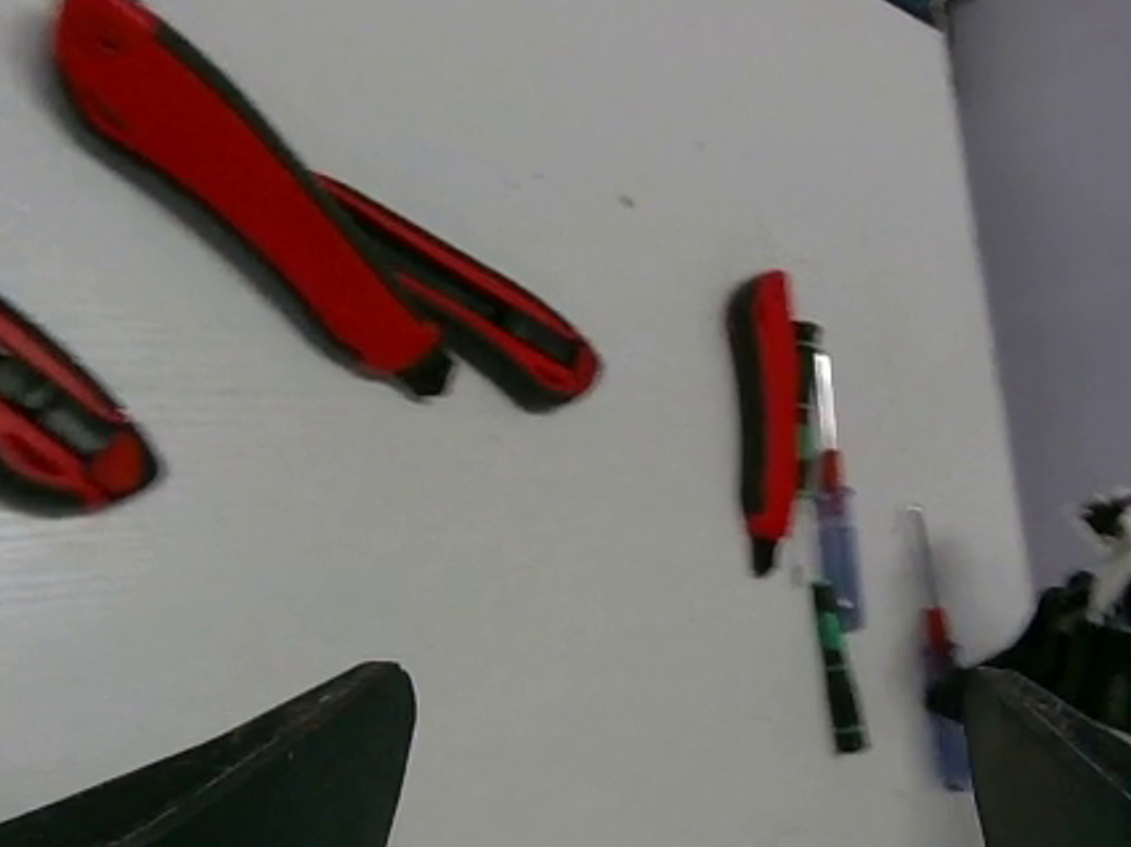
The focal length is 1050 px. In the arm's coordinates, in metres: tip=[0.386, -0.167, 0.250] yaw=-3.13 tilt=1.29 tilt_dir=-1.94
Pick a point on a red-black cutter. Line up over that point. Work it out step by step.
Red-black cutter: pixel (41, 431)
Where the gripper would land: (55, 747)
Error right in the picture ~ -0.022 m
Error up in the picture ~ 0.083 m
Picture right, in the arm's axes = (cos(yaw), sin(yaw)) = (cos(-3.13), sin(-3.13)) = (-1.000, -0.012)
Picture up, in the arm's axes = (-sin(yaw), cos(yaw)) = (0.012, -1.000)
Move = error right * picture right + error up * picture up = -0.022 * (-1.000, -0.012) + 0.083 * (0.012, -1.000) = (0.023, -0.083) m
Target = tip + move = (0.386, -0.167) + (0.023, -0.083) = (0.409, -0.250) m
Length of the move = sqrt(0.023**2 + (-0.083)**2) = 0.086 m
Lined up before moving (within 0.02 m)? 0.086 >= 0.02, so no
